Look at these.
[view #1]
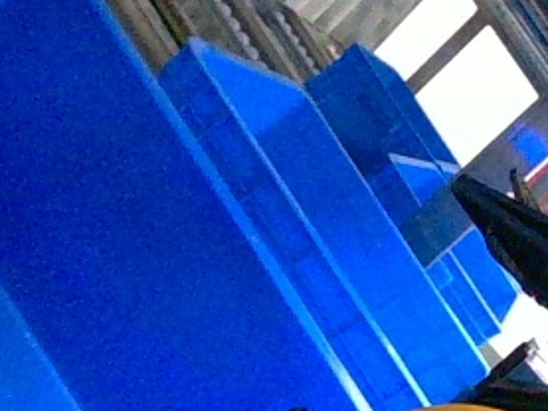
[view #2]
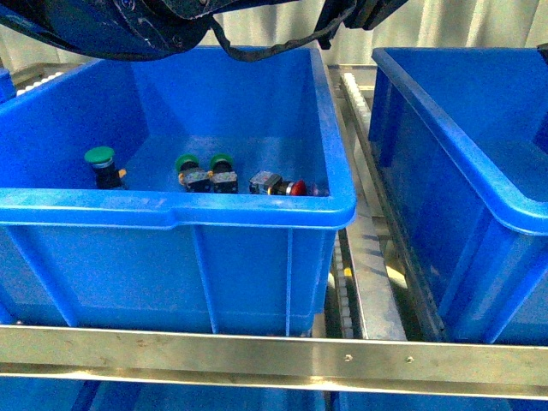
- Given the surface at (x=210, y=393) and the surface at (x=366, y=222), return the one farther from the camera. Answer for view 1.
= surface at (x=366, y=222)
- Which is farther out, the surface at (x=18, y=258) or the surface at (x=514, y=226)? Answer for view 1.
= surface at (x=18, y=258)
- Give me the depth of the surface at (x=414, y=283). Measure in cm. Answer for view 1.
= 86.9
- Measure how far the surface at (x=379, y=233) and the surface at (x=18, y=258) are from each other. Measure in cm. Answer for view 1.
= 45.8
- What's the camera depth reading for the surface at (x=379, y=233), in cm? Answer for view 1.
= 88.0
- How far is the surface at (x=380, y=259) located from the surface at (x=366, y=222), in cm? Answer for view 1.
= 4.5
